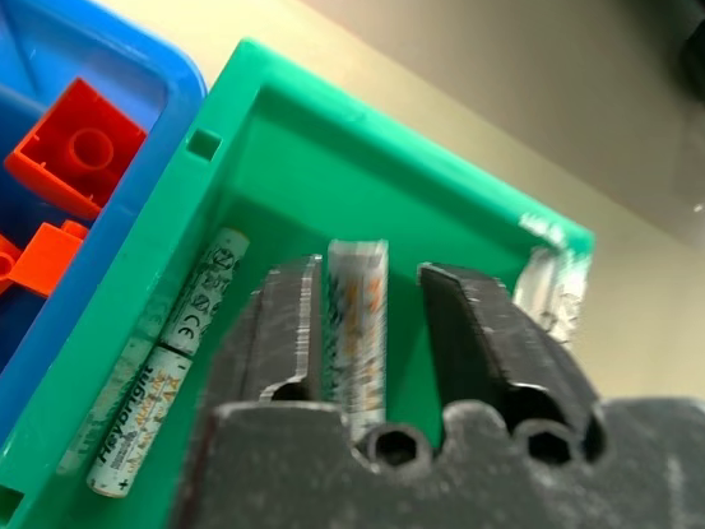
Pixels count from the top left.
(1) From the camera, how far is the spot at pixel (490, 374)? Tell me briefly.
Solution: Relative to the camera, the spot at pixel (490, 374) sits at a depth of 7.0cm.
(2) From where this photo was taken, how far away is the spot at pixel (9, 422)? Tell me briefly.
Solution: From the lens, the spot at pixel (9, 422) is about 10.4cm away.
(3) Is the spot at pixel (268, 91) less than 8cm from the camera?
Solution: No
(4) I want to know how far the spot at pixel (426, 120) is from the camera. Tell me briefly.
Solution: From the viewpoint of this photo, the spot at pixel (426, 120) is 23.9cm away.
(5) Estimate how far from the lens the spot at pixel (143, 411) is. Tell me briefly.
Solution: The camera sees the spot at pixel (143, 411) at a depth of 15.8cm.
